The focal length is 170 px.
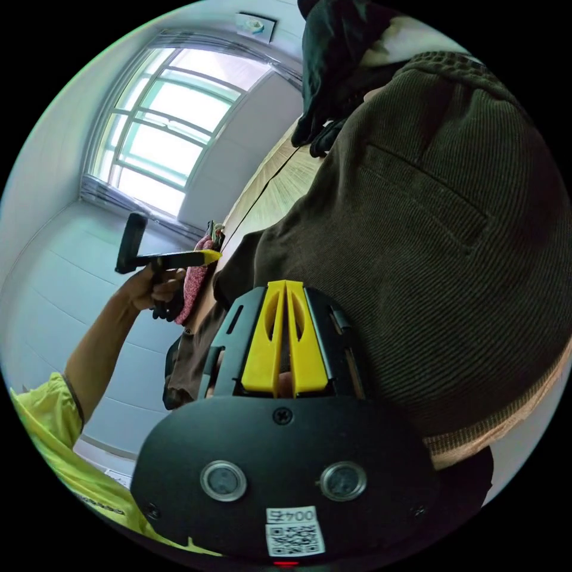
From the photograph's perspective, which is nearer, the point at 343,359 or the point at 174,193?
the point at 343,359

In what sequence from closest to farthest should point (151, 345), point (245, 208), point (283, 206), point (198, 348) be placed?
point (283, 206)
point (198, 348)
point (245, 208)
point (151, 345)

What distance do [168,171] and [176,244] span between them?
1061 millimetres

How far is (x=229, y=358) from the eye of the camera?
6.7cm

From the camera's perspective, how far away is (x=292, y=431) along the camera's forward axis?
0.040 metres

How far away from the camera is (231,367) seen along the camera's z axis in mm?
64

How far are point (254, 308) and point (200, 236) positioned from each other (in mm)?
2490

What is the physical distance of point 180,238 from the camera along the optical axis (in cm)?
205.9

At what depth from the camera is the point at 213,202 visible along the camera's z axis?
1917 millimetres

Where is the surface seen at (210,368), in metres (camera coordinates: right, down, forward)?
(-0.034, 0.034, 0.064)

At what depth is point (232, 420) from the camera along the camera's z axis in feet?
0.138

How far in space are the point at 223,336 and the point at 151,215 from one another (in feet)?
9.041

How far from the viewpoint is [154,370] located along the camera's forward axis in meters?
1.065

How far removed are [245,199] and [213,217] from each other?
1492 millimetres

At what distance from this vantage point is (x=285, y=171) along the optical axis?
0.477 meters

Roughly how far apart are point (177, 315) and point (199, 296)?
0.767ft

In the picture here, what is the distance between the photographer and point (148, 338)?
1.193 meters

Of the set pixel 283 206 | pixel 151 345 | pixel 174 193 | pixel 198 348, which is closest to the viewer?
pixel 283 206

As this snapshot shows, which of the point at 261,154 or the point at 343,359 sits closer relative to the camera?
the point at 343,359

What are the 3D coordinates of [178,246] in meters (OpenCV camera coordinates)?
(-1.568, -0.630, 2.029)

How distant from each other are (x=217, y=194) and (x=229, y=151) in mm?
585

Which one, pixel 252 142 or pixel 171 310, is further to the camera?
pixel 252 142

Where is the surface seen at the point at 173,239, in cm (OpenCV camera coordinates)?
(-167.8, -75.5, 201.9)
